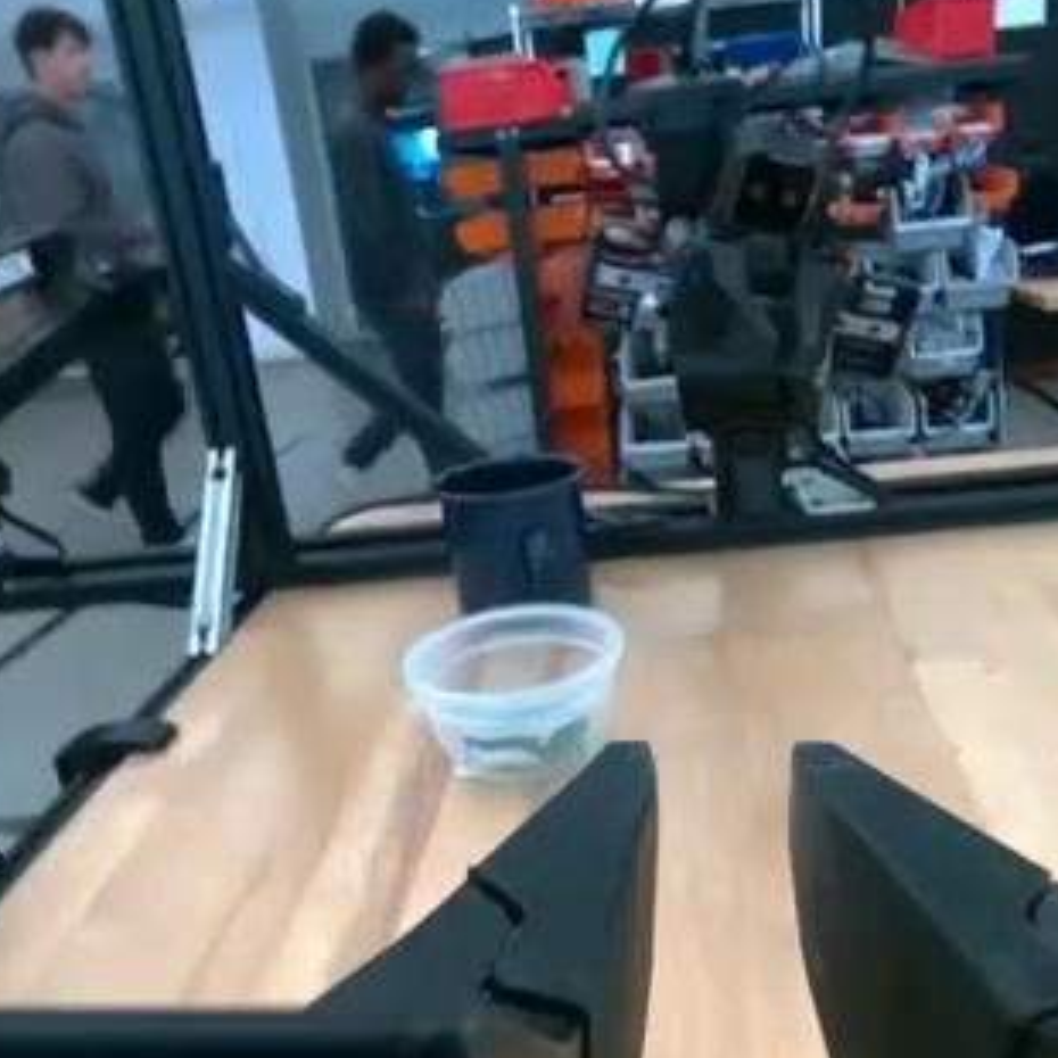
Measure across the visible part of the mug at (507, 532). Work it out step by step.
Actual size ≈ 8.7 cm
Edges: (445, 538), (585, 526)
Apparent size = √((585 - 445)² + (538 - 526)²) = 141 px
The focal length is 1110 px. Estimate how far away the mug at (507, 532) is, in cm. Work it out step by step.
Depth = focal length · actual size / apparent size = 1110 · 8.7 / 141 = 68.5 cm
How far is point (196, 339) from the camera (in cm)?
74.5
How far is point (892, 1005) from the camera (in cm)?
7.8
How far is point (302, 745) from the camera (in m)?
0.573
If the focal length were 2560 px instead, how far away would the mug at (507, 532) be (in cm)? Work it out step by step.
Depth = focal length · actual size / apparent size = 2560 · 8.7 / 141 = 158.0 cm
